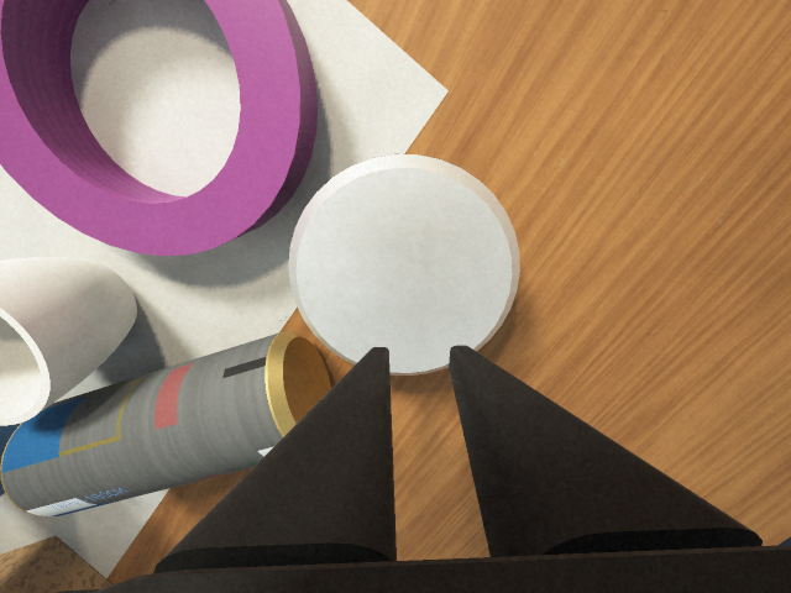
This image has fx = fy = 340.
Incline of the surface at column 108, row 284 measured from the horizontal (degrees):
75
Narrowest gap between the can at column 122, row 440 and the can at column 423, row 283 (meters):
0.014
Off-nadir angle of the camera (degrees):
21
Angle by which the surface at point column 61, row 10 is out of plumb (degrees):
0
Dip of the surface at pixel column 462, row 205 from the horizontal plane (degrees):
0
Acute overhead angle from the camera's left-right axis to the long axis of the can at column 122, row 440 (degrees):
19
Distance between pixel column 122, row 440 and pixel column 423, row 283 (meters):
0.132
